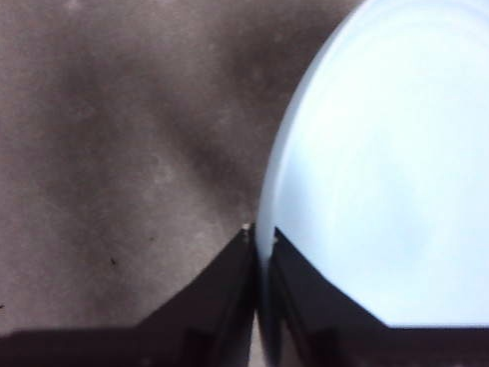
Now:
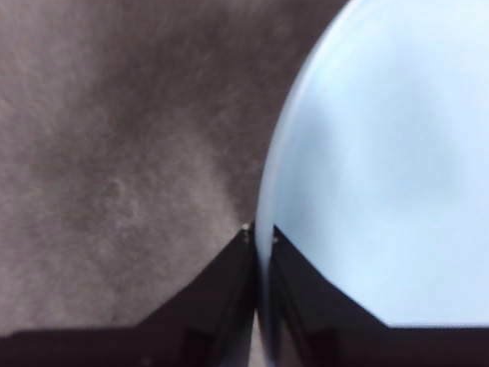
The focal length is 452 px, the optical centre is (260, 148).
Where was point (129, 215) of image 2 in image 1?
[163, 177]
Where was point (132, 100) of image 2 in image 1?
[167, 108]
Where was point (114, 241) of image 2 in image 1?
[152, 192]
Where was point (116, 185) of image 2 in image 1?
[155, 158]
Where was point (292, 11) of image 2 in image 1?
[266, 63]
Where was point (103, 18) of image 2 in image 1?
[152, 60]
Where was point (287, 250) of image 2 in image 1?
on the gripper
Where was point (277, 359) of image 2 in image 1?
on the gripper
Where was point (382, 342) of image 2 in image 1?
on the gripper
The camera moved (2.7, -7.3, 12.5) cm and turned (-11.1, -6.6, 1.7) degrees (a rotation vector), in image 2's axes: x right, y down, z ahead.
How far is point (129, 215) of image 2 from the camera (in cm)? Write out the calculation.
In image 1: (163, 177)
Lens distortion: small
Without the rotation = (163, 177) rotated by (11.1, 6.6, -1.7) degrees = (216, 91)
Shift in y = 91 - 215 = -124 px
Pixels from centre = 91 - 148 = -57 px
Depth = (focal length * move down - pixels from centre * move ahead) / shift = (452 * (-7.3) - (-57) * 12.5) / (-124) = (-3299.6 - (-712.5)) / (-124) = -2587.1 / (-124) = 20.9 cm
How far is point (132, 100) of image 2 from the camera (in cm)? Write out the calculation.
In image 1: (167, 108)
Lens distortion: small
Without the rotation = (167, 108) rotated by (11.1, 6.6, -1.7) degrees = (216, 21)
Shift in x = 216 - 132 = 84 px
Pixels from centre = 216 - 260 = -44 px
Depth = (focal length * move right - pixels from centre * move ahead) / shift = (452 * 2.7 - (-44) * 12.5) / 84 = (1220.4 - (-550)) / 84 = 1770.4 / 84 = 21.1 cm
